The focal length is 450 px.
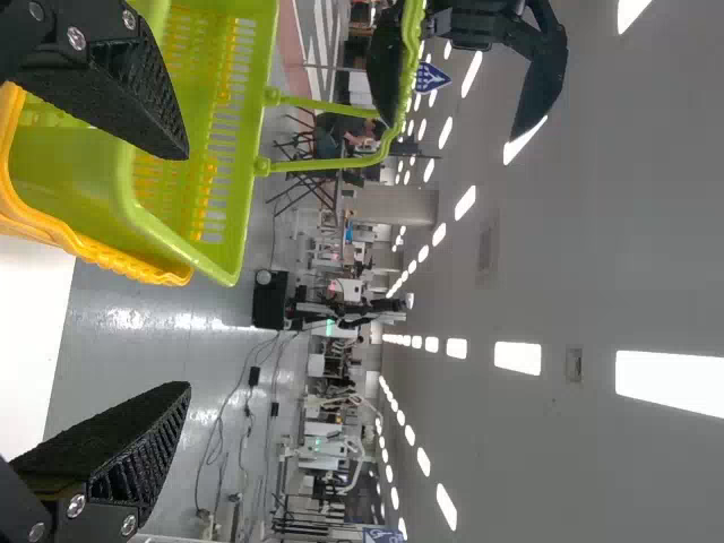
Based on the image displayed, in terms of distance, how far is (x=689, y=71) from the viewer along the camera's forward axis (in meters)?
2.44

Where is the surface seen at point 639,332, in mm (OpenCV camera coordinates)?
(1633, 379, 2650)

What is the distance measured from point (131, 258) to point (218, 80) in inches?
10.19

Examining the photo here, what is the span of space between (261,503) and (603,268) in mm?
5051

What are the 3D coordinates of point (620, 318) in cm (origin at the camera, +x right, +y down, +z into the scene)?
(162.7, 31.9, 284.4)

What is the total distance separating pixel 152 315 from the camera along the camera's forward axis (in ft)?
7.64

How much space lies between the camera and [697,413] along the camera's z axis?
6.952 ft

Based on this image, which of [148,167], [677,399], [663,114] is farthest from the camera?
[663,114]

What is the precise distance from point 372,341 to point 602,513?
698.9 cm

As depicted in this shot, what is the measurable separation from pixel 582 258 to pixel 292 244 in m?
3.96

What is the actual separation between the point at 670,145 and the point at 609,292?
3.264 ft

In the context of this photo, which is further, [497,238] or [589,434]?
[497,238]

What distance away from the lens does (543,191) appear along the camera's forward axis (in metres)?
4.28

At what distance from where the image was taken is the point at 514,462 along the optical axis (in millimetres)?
4333

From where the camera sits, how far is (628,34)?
3064 mm

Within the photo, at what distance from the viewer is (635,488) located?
2551 millimetres

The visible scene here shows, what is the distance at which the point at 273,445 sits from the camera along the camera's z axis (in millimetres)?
6222

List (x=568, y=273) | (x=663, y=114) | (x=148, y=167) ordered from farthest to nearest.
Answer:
1. (x=568, y=273)
2. (x=663, y=114)
3. (x=148, y=167)

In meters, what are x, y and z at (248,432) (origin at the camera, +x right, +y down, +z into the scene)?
(-1.252, 1.733, 4.685)

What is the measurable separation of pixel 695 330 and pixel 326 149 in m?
3.67

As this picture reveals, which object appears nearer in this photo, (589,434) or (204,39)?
(204,39)

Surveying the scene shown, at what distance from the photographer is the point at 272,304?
4395 mm

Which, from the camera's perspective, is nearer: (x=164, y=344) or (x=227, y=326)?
(x=164, y=344)
